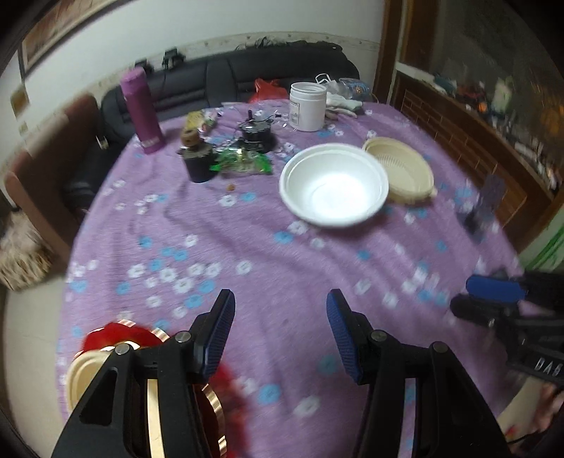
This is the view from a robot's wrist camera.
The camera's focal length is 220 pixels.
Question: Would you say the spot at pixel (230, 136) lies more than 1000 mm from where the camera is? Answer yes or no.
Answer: No.

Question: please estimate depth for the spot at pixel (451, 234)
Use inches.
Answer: About 11.8 in.

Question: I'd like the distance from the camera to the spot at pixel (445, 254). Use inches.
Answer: Its depth is about 11.0 in.

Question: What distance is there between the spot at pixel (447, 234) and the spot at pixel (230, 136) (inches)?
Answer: Best guess: 19.8 in.

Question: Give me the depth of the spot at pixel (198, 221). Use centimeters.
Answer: Somewhere near 31.5 cm.

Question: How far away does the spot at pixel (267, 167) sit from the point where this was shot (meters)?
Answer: About 0.379 m.

